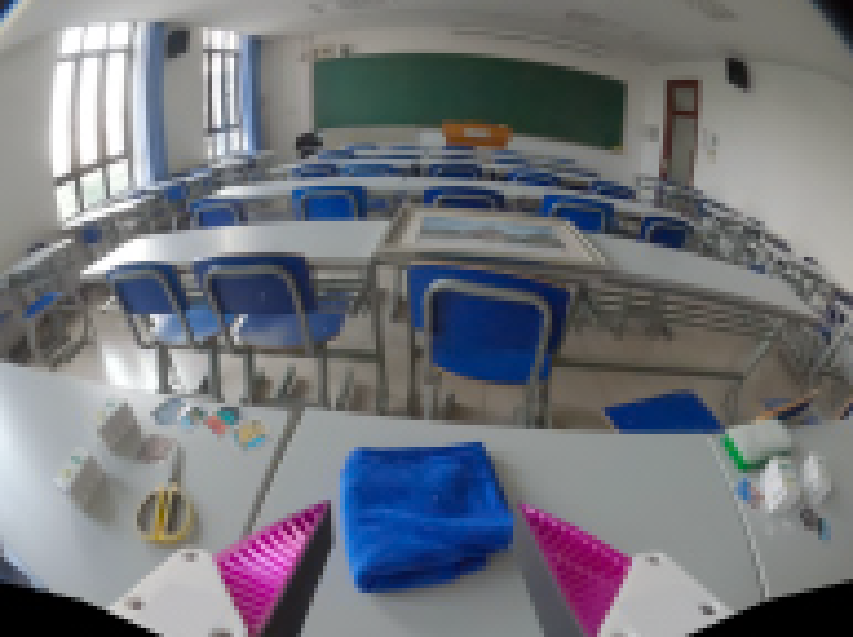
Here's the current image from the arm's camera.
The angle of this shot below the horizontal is 30°.
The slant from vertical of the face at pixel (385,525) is 79°.
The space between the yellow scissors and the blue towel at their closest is 7.0 inches.
